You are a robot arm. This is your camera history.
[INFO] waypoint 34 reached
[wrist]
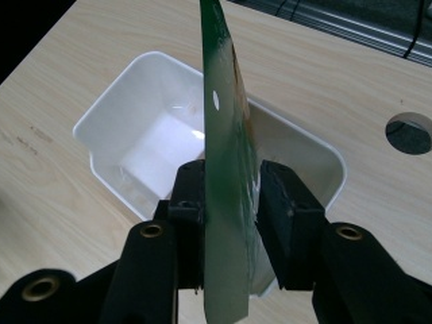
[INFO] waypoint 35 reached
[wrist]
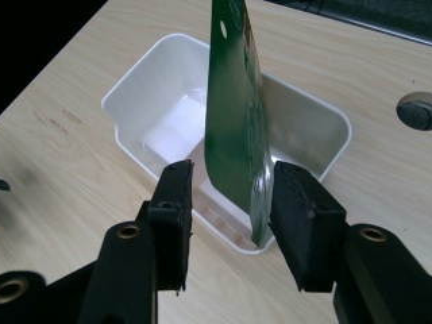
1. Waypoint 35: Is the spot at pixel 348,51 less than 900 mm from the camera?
yes
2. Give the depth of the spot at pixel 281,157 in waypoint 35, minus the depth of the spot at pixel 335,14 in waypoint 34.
-822 mm
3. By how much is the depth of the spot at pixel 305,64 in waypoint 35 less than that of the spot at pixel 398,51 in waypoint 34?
676 mm
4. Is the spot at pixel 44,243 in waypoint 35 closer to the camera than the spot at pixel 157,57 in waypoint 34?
no
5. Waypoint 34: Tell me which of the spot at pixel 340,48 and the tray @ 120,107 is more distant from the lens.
the spot at pixel 340,48
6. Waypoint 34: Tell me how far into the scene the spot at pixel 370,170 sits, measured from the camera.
311 mm
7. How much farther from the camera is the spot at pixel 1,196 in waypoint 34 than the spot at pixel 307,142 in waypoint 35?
65 mm
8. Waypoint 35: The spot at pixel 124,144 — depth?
346 mm
